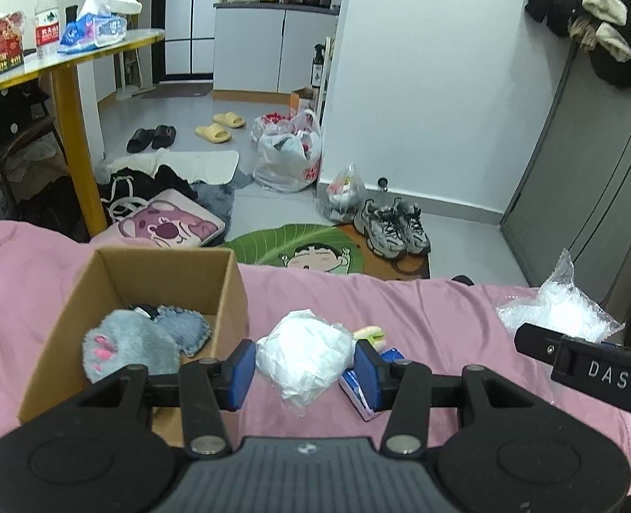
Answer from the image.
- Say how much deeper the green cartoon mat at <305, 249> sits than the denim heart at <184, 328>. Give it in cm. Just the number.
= 83.5
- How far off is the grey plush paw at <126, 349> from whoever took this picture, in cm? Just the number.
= 23.3
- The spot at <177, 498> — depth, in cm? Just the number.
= 4.2
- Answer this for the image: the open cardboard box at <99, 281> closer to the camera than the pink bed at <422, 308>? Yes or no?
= yes
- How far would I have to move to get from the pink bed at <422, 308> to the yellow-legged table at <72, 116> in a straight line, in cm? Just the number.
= 93.6
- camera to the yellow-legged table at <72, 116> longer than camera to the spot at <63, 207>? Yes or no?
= no
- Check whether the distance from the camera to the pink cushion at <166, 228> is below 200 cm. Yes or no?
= yes
